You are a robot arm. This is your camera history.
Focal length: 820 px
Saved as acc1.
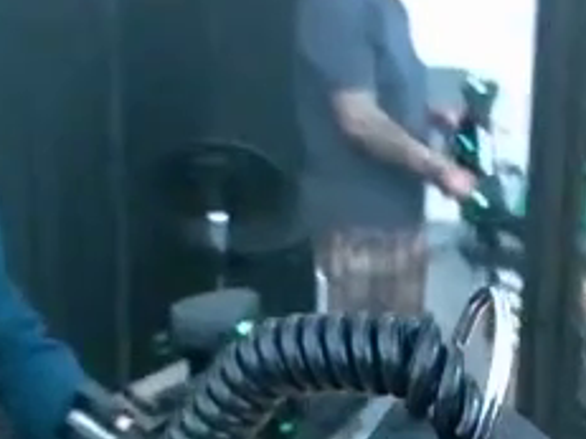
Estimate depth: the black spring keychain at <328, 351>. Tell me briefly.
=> Close to 0.10 m.
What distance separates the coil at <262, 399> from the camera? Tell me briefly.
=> The coil at <262, 399> sits about 0.11 m away.
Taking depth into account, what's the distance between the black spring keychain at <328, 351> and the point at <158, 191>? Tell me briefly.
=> Close to 3.07 m.
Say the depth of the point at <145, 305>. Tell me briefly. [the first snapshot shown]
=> Close to 3.11 m.
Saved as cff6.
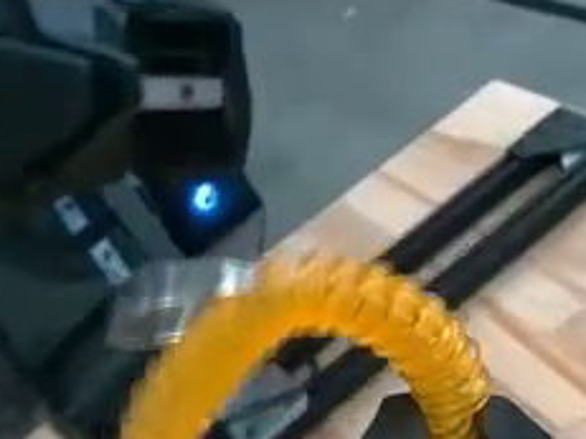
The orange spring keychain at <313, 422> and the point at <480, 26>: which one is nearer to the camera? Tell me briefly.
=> Closer: the orange spring keychain at <313, 422>
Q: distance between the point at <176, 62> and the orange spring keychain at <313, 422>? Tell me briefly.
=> About 0.32 m, straight-line.
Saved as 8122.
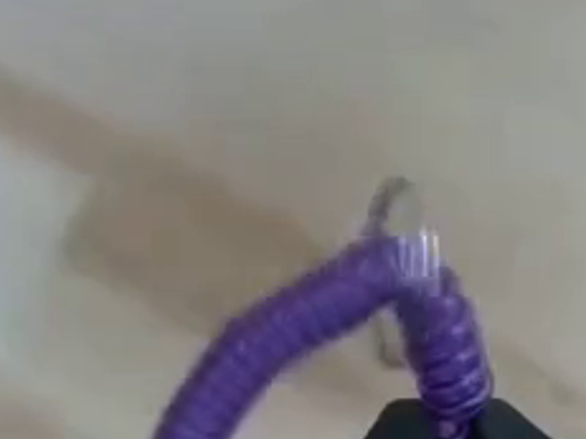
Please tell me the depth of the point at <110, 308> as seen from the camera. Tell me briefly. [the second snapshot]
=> 0.45 m.
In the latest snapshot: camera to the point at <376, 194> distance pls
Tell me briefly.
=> The point at <376, 194> sits about 0.13 m away.
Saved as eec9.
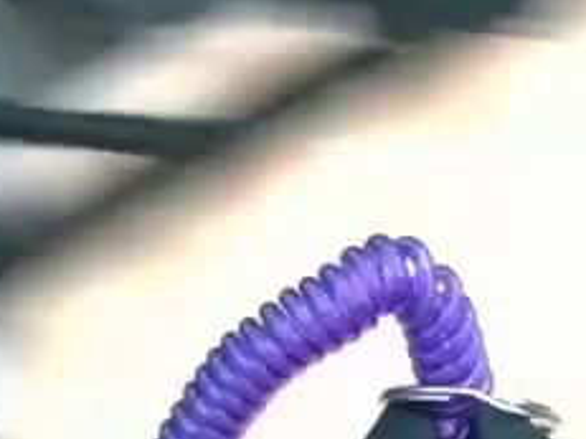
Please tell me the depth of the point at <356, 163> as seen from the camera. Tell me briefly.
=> Its depth is about 0.57 m.
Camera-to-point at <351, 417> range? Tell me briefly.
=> Close to 0.47 m.
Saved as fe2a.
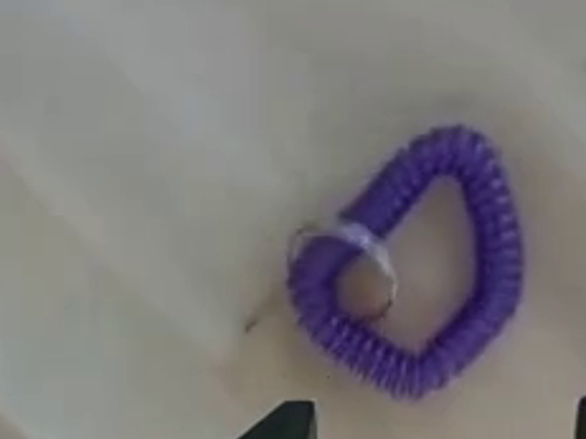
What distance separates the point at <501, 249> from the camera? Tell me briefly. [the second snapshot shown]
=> It's 0.57 m away.
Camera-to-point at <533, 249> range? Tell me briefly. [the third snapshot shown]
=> It's roughly 0.13 m from the lens.
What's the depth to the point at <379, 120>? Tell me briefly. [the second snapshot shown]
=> 2.52 m from the camera.
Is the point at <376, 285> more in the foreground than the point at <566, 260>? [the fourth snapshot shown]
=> Yes
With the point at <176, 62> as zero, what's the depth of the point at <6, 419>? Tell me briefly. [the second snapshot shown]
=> By about 1.42 m.
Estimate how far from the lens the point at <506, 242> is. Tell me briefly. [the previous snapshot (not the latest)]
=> It's about 0.49 m away.
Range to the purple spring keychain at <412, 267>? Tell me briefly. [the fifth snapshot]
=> About 0.17 m.
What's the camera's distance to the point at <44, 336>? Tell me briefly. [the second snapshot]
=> Estimated at 0.45 m.
